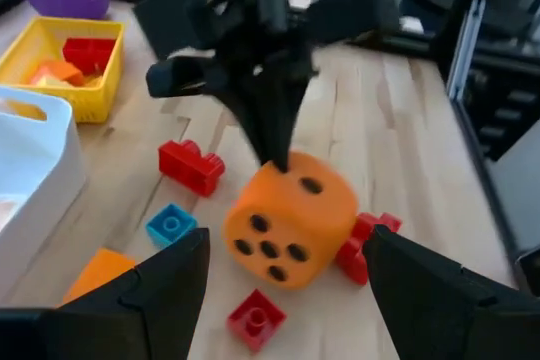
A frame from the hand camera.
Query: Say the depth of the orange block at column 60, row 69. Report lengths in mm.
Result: 388 mm
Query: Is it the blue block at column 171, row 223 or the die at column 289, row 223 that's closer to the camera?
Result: the die
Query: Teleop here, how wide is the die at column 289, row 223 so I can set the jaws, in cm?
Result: 7.9 cm
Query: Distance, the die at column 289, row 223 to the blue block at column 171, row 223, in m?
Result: 0.120 m
